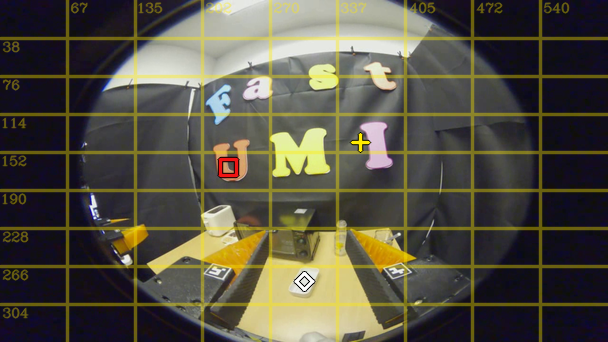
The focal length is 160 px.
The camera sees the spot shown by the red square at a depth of 1.006 m.
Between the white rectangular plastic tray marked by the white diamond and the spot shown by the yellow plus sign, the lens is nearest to the white rectangular plastic tray marked by the white diamond.
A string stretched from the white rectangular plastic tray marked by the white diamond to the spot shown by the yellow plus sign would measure 0.821 m.
